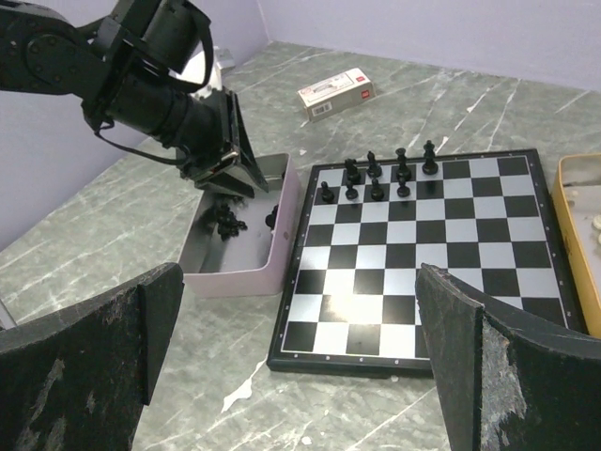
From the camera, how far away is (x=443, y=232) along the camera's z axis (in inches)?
17.14

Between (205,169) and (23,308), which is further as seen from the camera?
(23,308)

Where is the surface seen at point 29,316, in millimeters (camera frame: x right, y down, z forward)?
(-362, 121, 553)

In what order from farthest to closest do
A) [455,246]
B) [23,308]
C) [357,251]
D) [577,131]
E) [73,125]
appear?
[73,125] > [23,308] > [577,131] > [357,251] > [455,246]

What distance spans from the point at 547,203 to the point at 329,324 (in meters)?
0.265

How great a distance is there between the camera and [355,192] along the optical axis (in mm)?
505

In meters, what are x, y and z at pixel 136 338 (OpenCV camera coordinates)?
(-0.046, 0.032, 0.115)

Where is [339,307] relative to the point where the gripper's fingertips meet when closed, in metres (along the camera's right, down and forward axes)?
(0.041, 0.065, 0.263)

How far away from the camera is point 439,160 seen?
0.511m

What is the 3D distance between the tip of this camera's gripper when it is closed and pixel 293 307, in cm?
28.6

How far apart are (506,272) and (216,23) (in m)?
0.730

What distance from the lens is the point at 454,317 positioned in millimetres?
108

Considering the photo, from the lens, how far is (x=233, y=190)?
487 mm

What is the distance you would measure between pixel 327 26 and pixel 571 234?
24.09 inches

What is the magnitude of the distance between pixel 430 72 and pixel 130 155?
54.9 centimetres

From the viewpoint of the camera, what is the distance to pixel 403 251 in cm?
43.5

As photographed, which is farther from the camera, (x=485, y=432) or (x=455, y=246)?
(x=455, y=246)

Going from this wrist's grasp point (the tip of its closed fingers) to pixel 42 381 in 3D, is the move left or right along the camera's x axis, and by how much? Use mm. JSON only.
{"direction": "left", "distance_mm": 47}

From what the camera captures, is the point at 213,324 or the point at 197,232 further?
the point at 197,232

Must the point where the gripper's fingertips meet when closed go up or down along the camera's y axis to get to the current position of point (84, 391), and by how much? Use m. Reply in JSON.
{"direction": "down", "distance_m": 0.018}

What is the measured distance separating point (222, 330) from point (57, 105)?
48.7cm

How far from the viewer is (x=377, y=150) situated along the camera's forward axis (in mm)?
576

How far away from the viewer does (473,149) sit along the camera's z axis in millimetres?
527

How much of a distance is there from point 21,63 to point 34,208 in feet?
1.558

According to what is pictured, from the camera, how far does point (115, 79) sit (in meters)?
0.353

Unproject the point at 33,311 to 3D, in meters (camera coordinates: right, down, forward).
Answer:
(-0.359, 0.116, 0.556)

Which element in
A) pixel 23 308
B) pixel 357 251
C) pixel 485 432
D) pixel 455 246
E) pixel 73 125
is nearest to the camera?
pixel 485 432
